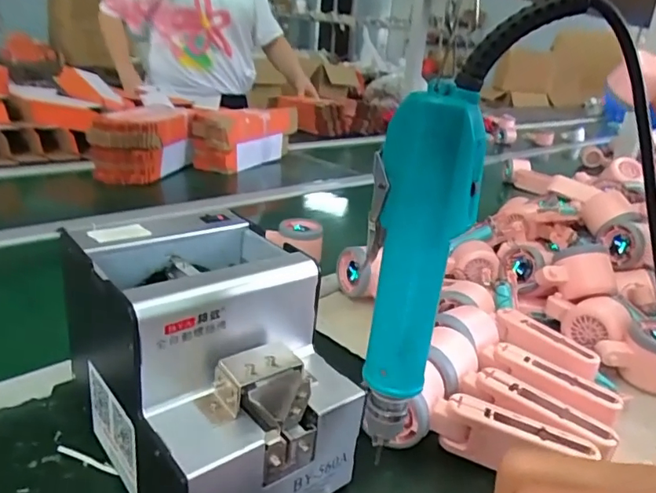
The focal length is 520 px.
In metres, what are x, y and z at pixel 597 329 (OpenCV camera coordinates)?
(0.268, 0.082, 0.517)

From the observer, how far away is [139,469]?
1.009 feet

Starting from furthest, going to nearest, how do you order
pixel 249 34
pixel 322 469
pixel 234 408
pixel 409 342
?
pixel 249 34
pixel 322 469
pixel 234 408
pixel 409 342

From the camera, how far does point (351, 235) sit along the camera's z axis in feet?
3.728

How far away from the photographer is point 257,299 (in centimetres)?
31.8

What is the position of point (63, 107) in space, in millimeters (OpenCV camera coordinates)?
(-562, -294, 1104)

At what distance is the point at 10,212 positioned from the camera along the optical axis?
1.021 m

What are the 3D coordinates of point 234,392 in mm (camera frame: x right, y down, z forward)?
(-52, 80, 287)

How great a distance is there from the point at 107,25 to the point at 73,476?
150.9 centimetres

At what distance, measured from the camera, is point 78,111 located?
112.4 centimetres

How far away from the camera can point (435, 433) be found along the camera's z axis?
15.28 inches

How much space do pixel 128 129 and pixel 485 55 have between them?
0.811 m

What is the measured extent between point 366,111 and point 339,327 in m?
1.324

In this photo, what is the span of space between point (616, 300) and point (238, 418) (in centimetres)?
44.0

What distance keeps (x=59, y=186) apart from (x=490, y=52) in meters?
0.993

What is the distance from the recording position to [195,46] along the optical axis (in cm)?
150.1

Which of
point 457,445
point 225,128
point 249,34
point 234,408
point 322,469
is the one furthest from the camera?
point 249,34

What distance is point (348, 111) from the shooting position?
1679mm

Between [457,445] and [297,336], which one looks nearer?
[297,336]

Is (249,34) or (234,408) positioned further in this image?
(249,34)

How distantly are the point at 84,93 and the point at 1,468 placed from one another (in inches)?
37.95

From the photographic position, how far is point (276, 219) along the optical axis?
98.8cm

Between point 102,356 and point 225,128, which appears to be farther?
point 225,128
